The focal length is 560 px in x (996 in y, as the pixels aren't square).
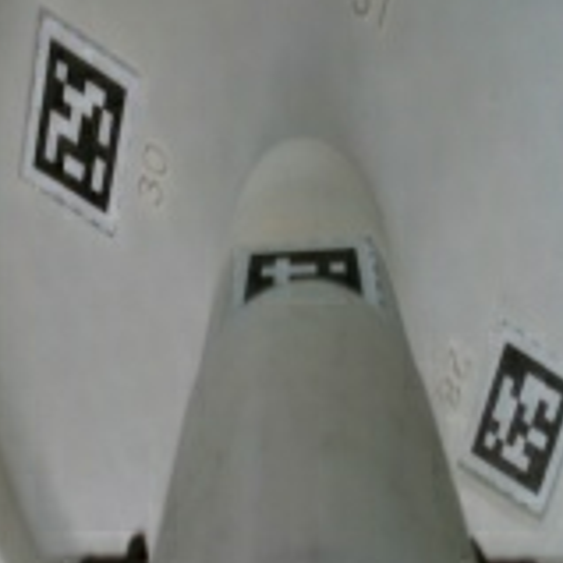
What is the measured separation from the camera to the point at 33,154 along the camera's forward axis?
0.147m

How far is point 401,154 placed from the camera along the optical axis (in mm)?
144

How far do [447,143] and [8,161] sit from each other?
114mm

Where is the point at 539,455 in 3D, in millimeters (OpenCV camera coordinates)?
(72, 27, 157)

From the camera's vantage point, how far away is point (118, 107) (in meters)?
0.144

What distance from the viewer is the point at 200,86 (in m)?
0.143

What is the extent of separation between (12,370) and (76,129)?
45 mm

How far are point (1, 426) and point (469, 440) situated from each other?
131mm

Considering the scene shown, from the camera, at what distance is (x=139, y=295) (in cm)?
15.3

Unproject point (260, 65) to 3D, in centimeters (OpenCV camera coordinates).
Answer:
(-0.5, -3.1, 14.1)

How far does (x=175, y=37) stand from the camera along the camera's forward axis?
141mm

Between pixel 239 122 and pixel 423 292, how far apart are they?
0.180ft

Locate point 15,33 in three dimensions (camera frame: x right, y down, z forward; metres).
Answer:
(-0.067, -0.035, 0.141)

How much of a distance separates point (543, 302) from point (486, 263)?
0.053 feet

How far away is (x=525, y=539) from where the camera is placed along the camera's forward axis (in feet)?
0.534

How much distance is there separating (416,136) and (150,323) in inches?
3.01

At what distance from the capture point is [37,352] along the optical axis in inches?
6.18

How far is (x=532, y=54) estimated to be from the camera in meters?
0.138
